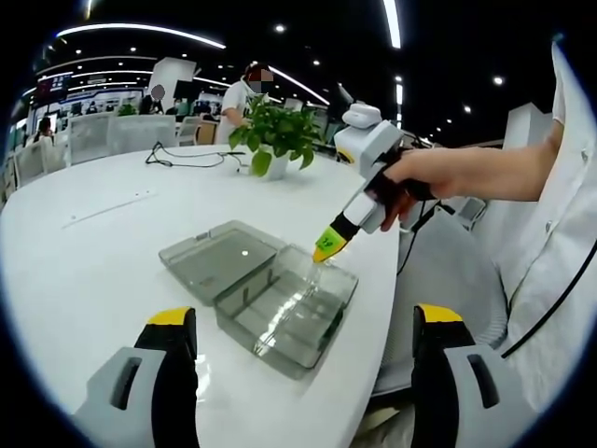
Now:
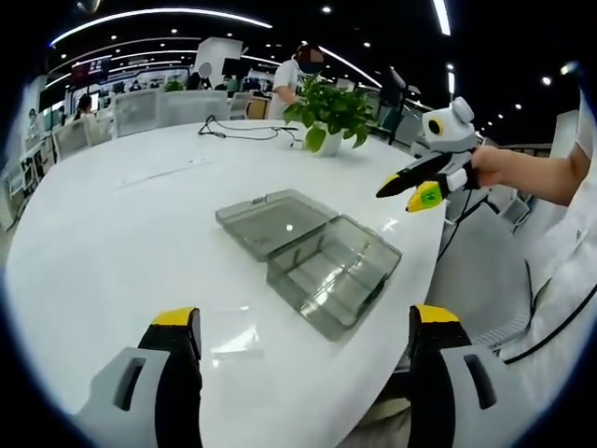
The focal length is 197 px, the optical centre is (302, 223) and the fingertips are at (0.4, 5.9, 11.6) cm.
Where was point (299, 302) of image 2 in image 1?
[253, 346]
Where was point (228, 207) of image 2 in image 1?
[171, 246]
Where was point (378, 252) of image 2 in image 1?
[332, 279]
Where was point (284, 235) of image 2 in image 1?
[231, 273]
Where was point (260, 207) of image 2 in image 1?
[205, 243]
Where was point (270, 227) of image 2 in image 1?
[215, 265]
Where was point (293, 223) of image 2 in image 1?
[240, 258]
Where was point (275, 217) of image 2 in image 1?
[221, 253]
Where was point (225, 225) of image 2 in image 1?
[169, 267]
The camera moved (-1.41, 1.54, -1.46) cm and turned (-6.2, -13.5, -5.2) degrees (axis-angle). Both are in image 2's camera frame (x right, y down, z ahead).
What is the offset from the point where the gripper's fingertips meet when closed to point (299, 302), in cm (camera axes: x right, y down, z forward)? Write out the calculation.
Same point in image 1: (253, 346)
Lens distortion: too large to triangulate
Depth ≈ 19.1 cm
Right of the camera ≈ -0.3 cm
Down from the camera ≈ 8.2 cm
Offset = (right, down, depth) - fingertips = (-0.3, 8.2, 19.1) - (0.4, 5.9, 11.6) = (-0.7, 2.3, 7.5) cm
Would the fingertips close on that exact spot? no
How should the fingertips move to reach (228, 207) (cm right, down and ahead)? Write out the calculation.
Same point in image 1: (171, 246)
Lens distortion: too large to triangulate
Depth ≈ 27.8 cm
Right of the camera ≈ -11.1 cm
Down from the camera ≈ -2.3 cm
Offset = (right, down, depth) - fingertips = (-11.1, -2.3, 27.8) - (0.4, 5.9, 11.6) = (-11.5, -8.2, 16.2) cm
Would the fingertips close on that exact spot? no
